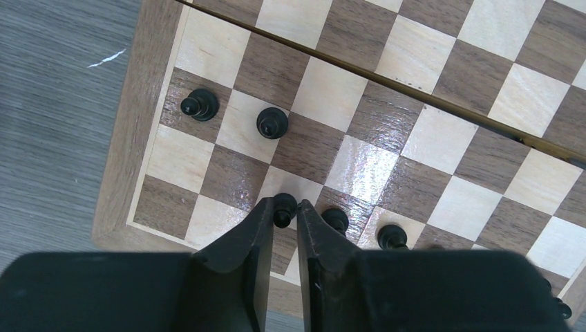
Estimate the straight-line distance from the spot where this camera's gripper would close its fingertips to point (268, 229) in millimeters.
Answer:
28

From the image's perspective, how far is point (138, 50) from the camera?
145 millimetres

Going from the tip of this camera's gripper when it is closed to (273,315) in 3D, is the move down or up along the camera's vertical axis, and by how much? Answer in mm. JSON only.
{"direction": "down", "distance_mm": 85}

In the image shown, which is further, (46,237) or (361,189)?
(46,237)

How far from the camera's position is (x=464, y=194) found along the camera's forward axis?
159 millimetres

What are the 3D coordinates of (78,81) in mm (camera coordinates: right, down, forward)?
(-126, -52, 176)

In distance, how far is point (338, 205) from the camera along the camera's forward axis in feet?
0.53

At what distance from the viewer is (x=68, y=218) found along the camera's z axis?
19.7 cm

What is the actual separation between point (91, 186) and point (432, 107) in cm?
20.8

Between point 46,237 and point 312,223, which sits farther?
point 46,237

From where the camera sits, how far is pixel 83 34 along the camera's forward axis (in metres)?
0.17

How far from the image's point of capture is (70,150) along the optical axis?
0.610 ft

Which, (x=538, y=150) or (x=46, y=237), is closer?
(x=538, y=150)

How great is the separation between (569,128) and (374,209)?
10.4 centimetres

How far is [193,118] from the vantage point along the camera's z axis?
15.3 centimetres

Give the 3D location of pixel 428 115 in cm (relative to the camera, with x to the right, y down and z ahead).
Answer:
(6.9, -2.7, 14.9)

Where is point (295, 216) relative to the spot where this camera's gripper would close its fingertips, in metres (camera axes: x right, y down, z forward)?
(0.006, 0.007, 0.013)

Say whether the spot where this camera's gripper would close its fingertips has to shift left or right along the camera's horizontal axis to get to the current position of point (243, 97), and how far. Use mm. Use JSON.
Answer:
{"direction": "left", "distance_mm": 20}

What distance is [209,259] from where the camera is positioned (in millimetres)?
73

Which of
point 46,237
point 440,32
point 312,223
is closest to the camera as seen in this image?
point 312,223

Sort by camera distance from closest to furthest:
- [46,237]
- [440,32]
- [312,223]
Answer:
1. [312,223]
2. [440,32]
3. [46,237]

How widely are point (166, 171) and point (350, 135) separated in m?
0.10

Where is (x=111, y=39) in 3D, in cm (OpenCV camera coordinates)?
(-10.2, -7.5, 17.0)

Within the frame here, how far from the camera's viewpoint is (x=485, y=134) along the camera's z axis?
15.1cm

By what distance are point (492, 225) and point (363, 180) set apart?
7.7 cm

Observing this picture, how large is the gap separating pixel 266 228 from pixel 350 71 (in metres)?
0.09

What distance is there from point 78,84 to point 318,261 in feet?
0.60
